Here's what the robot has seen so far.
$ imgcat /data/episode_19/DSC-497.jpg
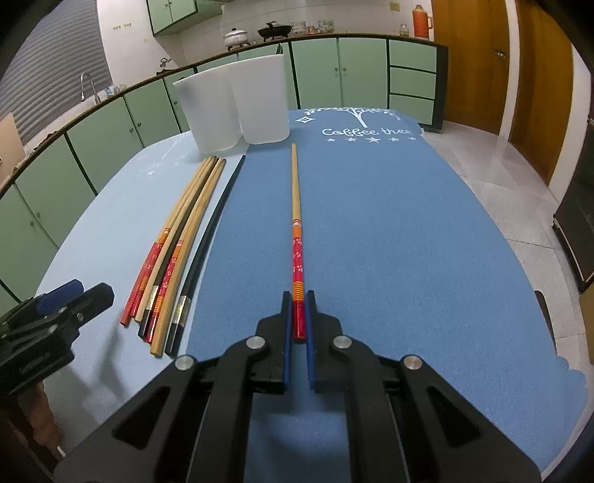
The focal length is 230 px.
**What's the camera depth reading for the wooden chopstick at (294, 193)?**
roughly 19.4 cm

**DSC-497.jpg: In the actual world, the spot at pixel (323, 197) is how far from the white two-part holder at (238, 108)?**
roughly 18.5 cm

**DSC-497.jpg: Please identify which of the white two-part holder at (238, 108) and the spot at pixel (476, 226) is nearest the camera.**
the spot at pixel (476, 226)

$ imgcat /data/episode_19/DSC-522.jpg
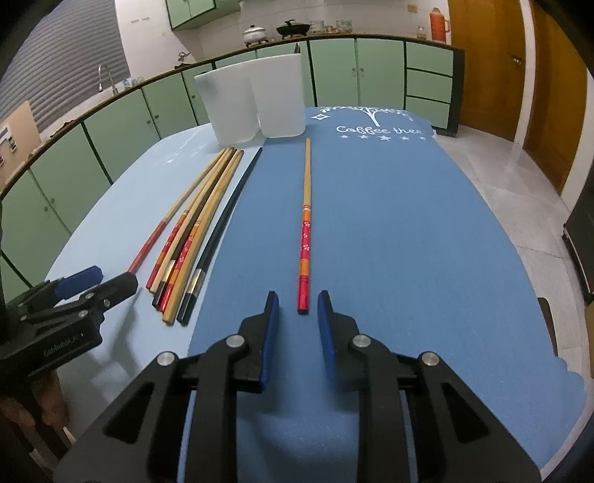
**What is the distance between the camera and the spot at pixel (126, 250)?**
roughly 18.4 cm

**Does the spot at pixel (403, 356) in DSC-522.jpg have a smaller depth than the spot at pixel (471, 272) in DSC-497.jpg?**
yes

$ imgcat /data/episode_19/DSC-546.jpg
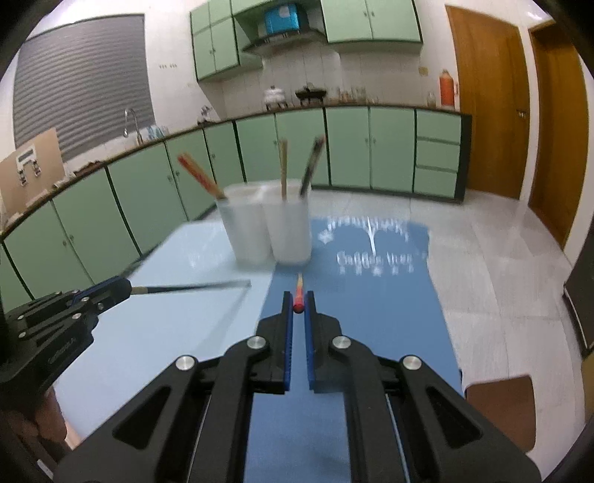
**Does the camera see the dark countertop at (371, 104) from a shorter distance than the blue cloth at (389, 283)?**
no

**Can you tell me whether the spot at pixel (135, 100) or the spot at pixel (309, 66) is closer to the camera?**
the spot at pixel (135, 100)

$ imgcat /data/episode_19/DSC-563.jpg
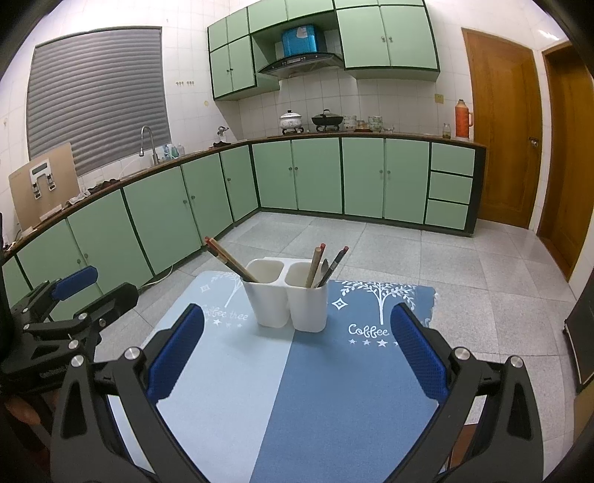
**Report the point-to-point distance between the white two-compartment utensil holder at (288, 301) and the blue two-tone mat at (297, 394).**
roughly 16.4 cm

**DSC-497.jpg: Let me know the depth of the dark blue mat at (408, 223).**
roughly 16.0 cm

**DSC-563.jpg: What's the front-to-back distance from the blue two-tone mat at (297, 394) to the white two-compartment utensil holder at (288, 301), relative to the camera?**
roughly 9.1 cm

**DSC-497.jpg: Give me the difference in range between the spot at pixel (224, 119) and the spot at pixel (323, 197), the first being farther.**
roughly 7.5 cm

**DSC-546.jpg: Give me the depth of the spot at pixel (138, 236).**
roughly 130.4 cm

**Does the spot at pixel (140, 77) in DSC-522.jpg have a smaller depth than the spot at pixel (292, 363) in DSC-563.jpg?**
no

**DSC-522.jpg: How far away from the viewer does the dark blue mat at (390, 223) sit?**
roughly 16.4 cm

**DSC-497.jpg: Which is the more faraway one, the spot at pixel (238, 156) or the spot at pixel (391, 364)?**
the spot at pixel (238, 156)

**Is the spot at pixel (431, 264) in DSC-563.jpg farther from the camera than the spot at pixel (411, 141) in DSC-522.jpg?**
yes

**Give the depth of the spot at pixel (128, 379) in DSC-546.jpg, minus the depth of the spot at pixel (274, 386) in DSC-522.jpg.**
10.4 cm

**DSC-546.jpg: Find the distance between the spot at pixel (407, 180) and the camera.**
roughly 165.7 cm

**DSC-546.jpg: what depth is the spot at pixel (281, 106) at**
roughly 196.5 cm

